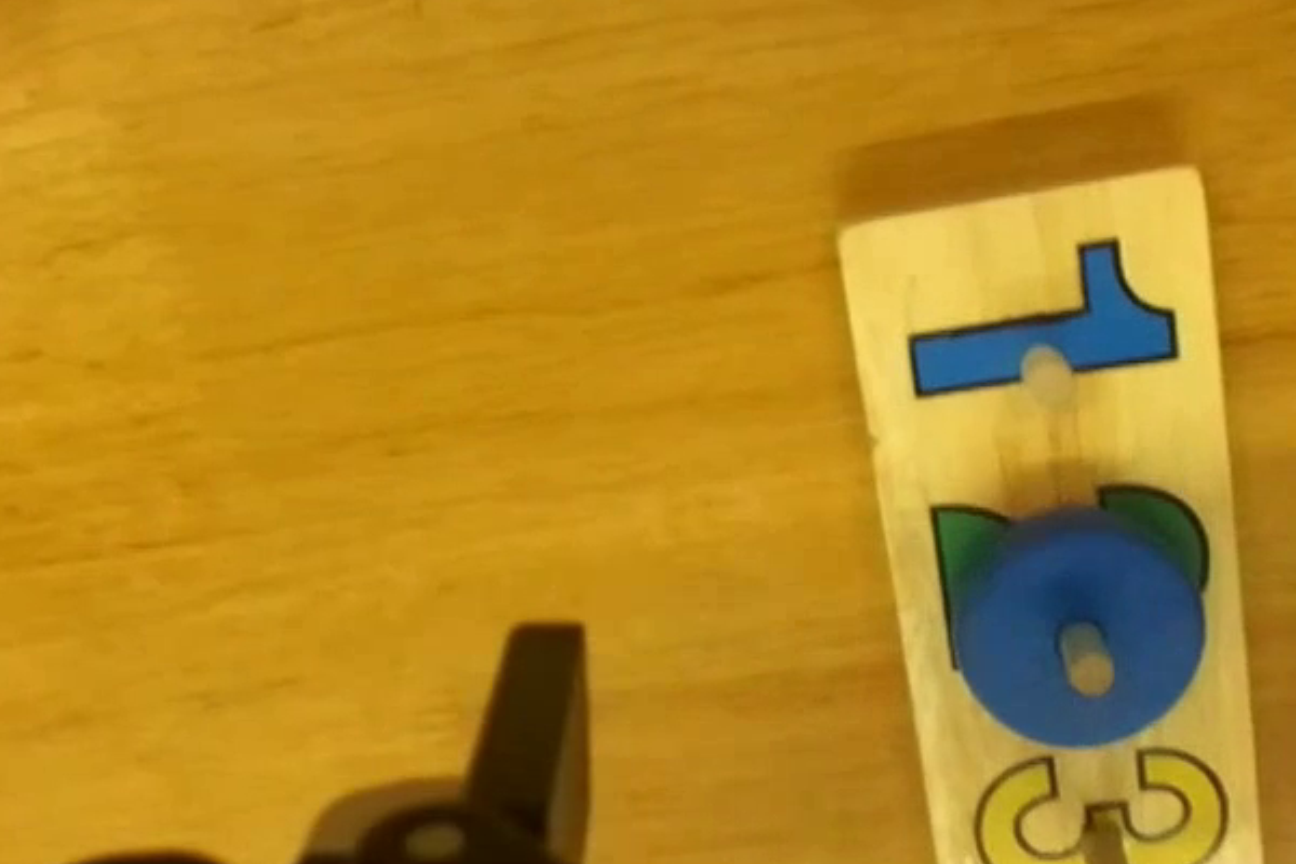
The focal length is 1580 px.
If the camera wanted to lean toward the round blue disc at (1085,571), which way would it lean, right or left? right
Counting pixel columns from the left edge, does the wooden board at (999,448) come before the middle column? no
